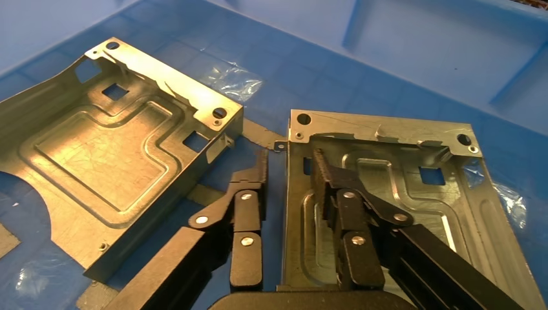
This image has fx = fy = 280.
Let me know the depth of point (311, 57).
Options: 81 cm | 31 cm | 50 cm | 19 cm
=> 31 cm
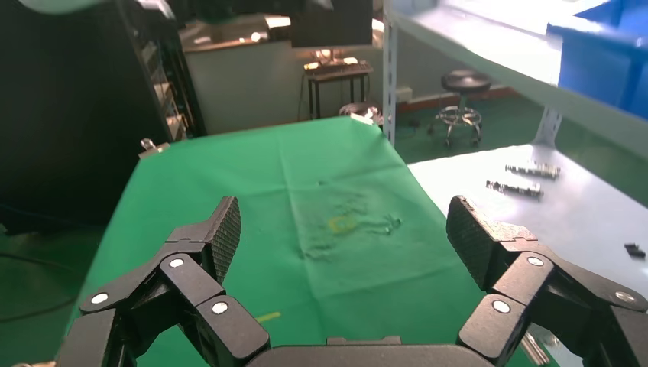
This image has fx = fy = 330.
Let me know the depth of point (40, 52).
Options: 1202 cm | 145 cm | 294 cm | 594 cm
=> 145 cm
